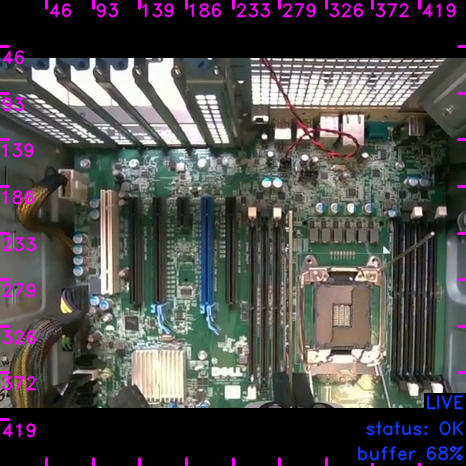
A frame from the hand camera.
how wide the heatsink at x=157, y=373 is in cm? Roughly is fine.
Somewhere near 5 centimetres.

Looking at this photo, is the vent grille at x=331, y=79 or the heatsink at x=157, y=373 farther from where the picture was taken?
The heatsink.

